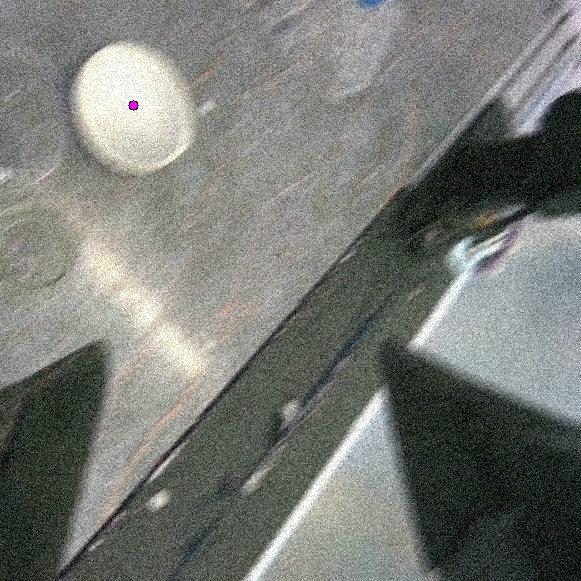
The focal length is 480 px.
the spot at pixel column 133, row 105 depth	26.3 cm
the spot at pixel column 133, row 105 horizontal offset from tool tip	6.2 cm left
